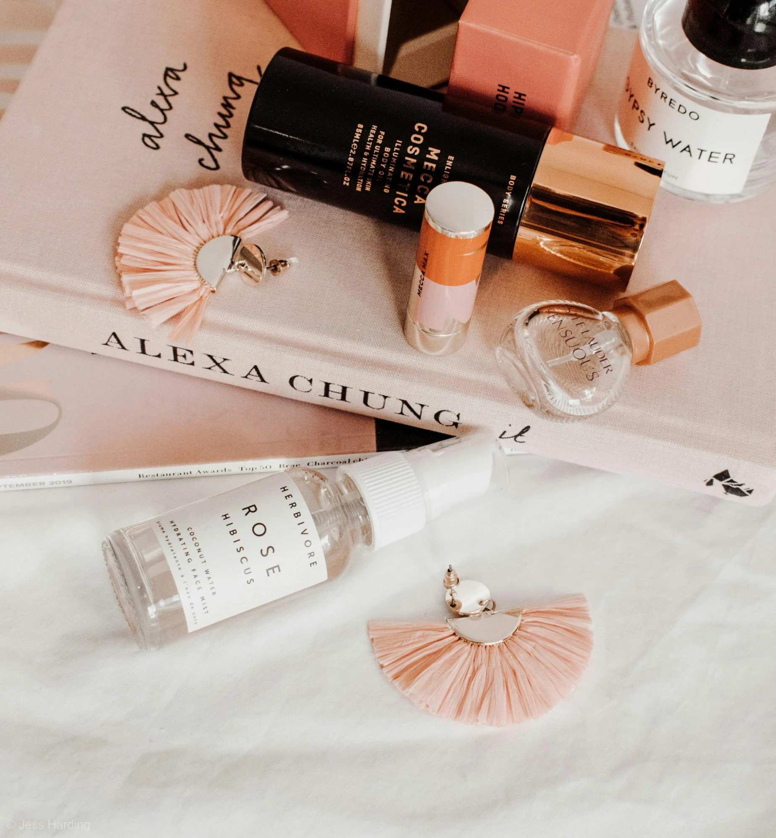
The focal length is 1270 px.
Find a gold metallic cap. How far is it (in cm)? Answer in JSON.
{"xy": [587, 209], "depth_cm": 39.2}
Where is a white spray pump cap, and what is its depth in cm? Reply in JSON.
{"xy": [424, 482], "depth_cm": 39.8}
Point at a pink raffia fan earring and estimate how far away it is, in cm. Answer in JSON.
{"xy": [487, 656], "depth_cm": 40.5}
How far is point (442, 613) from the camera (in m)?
0.417
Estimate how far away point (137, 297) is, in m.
0.407
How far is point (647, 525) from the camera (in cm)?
43.6
